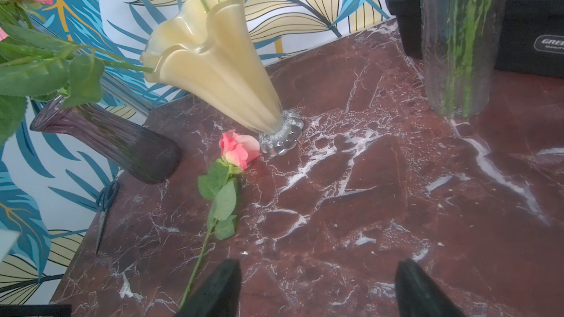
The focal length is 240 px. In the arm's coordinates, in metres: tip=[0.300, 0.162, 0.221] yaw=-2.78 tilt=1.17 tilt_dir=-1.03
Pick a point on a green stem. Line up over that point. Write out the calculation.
Green stem: at (196, 266)
Going straight down, the gripper lands at: (398, 312)
Offset right in the picture ≈ -0.299 m
Offset up in the picture ≈ 0.062 m
Picture right, in the arm's axes = (cos(yaw), sin(yaw)) = (cos(-2.78), sin(-2.78)) = (-0.935, -0.354)
Picture up, in the arm's axes = (-sin(yaw), cos(yaw)) = (0.354, -0.935)
Move = offset right · picture right + offset up · picture up = -0.299 · (-0.935, -0.354) + 0.062 · (0.354, -0.935) = (0.302, 0.048) m
New position = tip + move = (0.300, 0.162) + (0.302, 0.048) = (0.602, 0.210) m
Length of the move = √(0.302² + 0.048²) = 0.306 m
Lined up before moving (within 0.02 m)? 0.306 ≥ 0.02, so no
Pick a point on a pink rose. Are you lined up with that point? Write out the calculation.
Pink rose: at (241, 148)
Going straight down, the gripper lands at: (398, 312)
Offset right in the picture ≈ -0.212 m
Offset up in the picture ≈ 0.218 m
Picture right, in the arm's axes = (cos(yaw), sin(yaw)) = (cos(-2.78), sin(-2.78)) = (-0.935, -0.354)
Picture up, in the arm's axes = (-sin(yaw), cos(yaw)) = (0.354, -0.935)
Move = offset right · picture right + offset up · picture up = -0.212 · (-0.935, -0.354) + 0.218 · (0.354, -0.935) = (0.275, -0.129) m
New position = tip + move = (0.300, 0.162) + (0.275, -0.129) = (0.575, 0.033) m
Length of the move = √(0.275² + (-0.129)²) = 0.304 m
Lined up (within 0.02 m)? 0.304 ≥ 0.02, so no
